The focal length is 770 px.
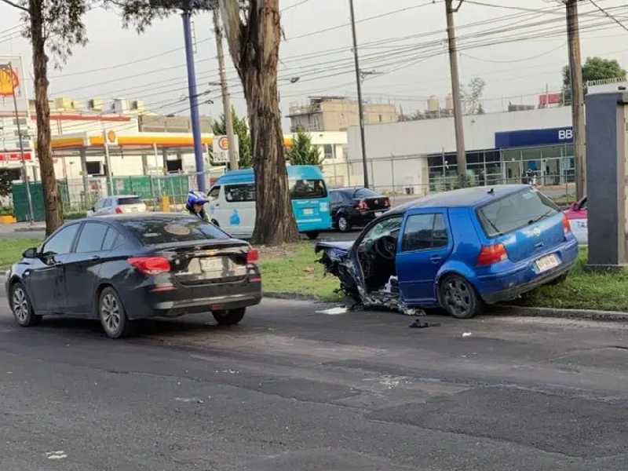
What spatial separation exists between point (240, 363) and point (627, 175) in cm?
592

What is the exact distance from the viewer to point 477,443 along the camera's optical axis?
500 centimetres

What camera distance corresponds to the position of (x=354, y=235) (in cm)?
2527

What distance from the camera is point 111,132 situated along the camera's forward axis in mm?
54188

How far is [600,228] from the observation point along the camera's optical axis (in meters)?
10.5

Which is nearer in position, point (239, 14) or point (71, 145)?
point (239, 14)

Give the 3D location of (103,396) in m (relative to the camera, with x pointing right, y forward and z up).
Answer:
(-1.86, 6.84, -1.42)

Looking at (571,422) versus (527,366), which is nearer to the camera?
(571,422)

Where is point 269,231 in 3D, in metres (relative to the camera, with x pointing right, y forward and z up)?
(-1.09, 19.09, 0.11)

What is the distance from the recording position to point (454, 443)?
16.5 feet

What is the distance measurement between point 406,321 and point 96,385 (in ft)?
13.4

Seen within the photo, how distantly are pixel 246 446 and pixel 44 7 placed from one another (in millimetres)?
22347

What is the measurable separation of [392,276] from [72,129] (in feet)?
221

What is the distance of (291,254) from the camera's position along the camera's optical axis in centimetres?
1800

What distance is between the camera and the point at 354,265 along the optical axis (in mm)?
10898

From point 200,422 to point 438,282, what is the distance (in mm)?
4600

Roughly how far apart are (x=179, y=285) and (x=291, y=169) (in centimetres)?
1502

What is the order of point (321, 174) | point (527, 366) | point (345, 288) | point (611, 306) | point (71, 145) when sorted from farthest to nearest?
1. point (71, 145)
2. point (321, 174)
3. point (345, 288)
4. point (611, 306)
5. point (527, 366)

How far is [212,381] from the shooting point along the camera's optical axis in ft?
23.6

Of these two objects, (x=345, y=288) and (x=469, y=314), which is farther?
(x=345, y=288)

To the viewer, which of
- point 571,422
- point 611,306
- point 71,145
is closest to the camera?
point 571,422

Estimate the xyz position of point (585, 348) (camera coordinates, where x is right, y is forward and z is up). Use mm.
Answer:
(2643, 7551, -1098)

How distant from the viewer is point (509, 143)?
192 feet
